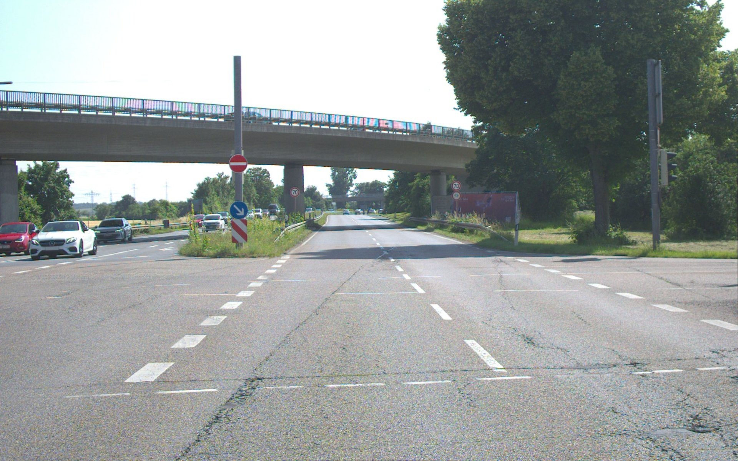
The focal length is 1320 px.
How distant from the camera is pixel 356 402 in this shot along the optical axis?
10.5 m

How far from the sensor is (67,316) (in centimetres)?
1876

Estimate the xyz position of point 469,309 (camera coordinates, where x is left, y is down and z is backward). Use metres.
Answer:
(-1.58, 1.26, -20.10)

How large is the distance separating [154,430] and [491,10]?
44104mm

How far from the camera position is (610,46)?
168 ft

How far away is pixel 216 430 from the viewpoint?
9.01 meters

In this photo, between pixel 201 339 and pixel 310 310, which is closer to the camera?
pixel 201 339

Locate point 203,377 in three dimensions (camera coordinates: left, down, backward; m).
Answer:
(1.46, 1.35, -11.85)

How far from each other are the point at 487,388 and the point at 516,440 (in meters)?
2.49

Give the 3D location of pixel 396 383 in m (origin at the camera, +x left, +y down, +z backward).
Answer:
(-0.27, 1.40, -11.72)

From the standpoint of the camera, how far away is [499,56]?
52730 mm

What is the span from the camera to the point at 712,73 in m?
49.8

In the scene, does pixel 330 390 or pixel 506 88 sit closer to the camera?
pixel 330 390

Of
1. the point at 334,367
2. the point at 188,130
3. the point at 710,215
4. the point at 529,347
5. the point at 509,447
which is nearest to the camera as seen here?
the point at 509,447

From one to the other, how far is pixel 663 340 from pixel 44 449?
343 inches

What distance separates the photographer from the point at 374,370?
1236 cm

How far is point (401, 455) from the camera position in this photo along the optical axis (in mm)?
8209

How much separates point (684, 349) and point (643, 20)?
38.7 m

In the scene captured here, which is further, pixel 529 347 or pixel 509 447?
pixel 529 347

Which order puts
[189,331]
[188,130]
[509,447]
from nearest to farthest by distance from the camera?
1. [509,447]
2. [189,331]
3. [188,130]

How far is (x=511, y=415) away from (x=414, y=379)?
84.6 inches

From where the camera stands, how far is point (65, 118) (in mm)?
68368

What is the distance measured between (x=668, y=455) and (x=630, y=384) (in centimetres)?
330
